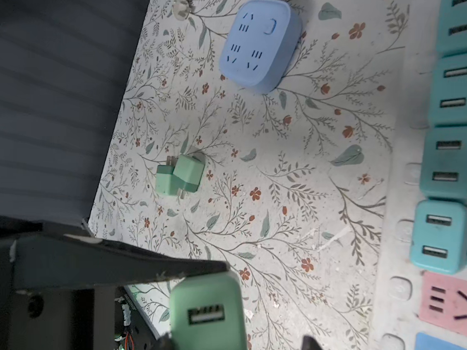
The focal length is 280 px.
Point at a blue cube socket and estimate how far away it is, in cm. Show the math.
Position in the image: (440, 231)
Opposite edges: (436, 272), (445, 201)
Size in the image = sqrt((445 - 436)**2 + (272 - 201)**2) = 72 px
Actual size ~ 4.0 cm
Distance = focal length * actual size / size in the image = 280 * 4.0 / 72 = 15.6 cm
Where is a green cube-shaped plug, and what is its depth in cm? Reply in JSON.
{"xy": [206, 303], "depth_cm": 9.6}
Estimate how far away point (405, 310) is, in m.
0.211
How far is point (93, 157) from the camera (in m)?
0.688
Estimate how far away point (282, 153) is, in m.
0.337
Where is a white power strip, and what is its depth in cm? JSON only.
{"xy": [396, 325], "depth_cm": 21.4}
